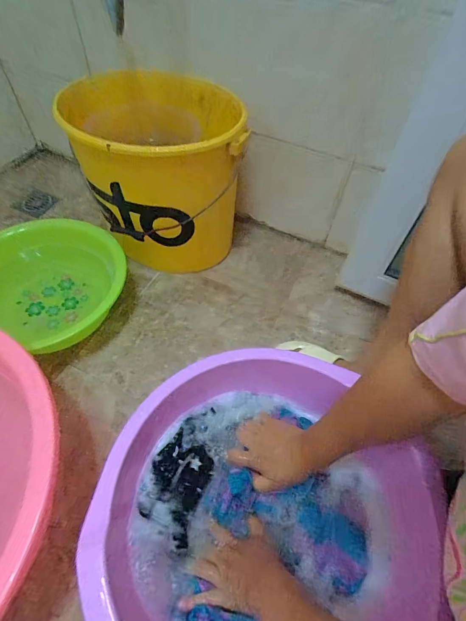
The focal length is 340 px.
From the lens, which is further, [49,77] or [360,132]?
[49,77]

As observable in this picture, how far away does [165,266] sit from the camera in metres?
0.773

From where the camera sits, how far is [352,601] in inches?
15.58

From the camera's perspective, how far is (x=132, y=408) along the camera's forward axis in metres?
0.606

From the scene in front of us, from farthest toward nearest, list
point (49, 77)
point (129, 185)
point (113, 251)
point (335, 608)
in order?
point (49, 77), point (113, 251), point (129, 185), point (335, 608)

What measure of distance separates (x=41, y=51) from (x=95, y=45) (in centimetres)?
15.8

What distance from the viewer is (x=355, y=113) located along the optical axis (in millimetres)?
584

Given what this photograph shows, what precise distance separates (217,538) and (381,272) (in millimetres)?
684

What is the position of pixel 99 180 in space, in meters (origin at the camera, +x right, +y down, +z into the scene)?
(-0.244, -0.239, 0.616)

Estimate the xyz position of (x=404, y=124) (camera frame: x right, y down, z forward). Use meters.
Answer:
(0.293, -0.319, 0.575)

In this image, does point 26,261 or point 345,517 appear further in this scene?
point 26,261

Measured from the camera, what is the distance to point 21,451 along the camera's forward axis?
50.7cm

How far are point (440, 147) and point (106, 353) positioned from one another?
0.736m

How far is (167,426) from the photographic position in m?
0.513

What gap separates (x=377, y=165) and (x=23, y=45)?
866mm

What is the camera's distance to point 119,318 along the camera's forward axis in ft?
2.357

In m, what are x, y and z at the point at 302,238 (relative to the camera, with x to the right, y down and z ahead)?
(0.228, -0.236, 1.106)

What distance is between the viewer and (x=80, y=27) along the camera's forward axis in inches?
28.46

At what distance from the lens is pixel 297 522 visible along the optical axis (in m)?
0.463

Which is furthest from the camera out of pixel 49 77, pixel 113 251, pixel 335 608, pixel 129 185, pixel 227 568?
pixel 49 77

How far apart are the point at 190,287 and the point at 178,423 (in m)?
0.343

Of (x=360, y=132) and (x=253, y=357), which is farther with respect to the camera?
(x=360, y=132)

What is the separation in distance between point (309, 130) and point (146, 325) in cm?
50.7
